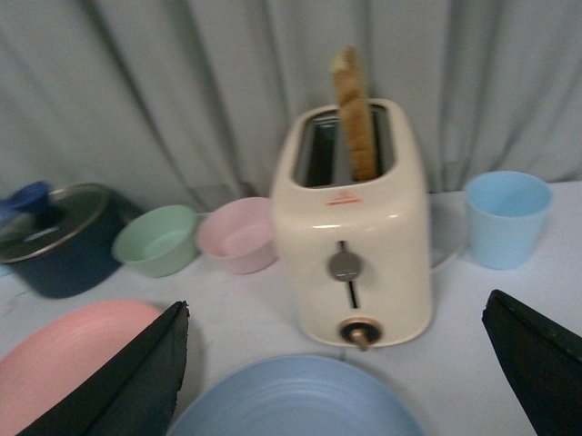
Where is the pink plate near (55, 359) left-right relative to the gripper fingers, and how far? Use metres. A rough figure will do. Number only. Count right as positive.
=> -0.28
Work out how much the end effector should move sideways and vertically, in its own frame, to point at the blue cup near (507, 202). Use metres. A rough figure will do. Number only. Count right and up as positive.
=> [0.22, -0.10]
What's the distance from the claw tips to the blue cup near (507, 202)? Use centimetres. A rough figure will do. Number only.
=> 35
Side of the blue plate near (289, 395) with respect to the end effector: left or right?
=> left
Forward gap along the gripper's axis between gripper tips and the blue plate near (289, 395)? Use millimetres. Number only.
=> 126
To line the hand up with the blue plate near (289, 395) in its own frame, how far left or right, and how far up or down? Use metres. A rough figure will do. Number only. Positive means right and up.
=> [-0.01, -0.23]
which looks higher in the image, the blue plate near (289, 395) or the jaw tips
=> the jaw tips
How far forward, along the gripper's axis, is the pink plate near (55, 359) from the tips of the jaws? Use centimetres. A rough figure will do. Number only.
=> 20
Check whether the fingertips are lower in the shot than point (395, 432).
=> no
